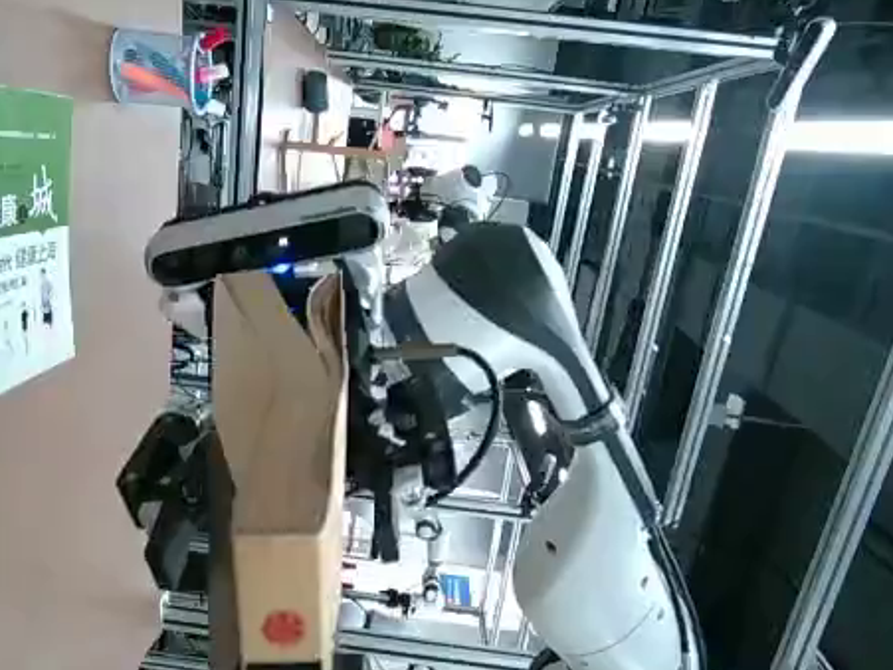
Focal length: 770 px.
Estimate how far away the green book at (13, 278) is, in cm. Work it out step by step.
Actual size ≈ 23.5 cm
Opposite edges: (12, 89), (15, 385)
Size in the image = √((15 − 12)² + (385 − 89)²) = 296 px
Distance = focal length × actual size ÷ size in the image = 770 × 23.5 ÷ 296 = 61.1 cm
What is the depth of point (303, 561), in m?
0.10
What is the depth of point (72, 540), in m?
0.95
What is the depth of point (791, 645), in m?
1.38
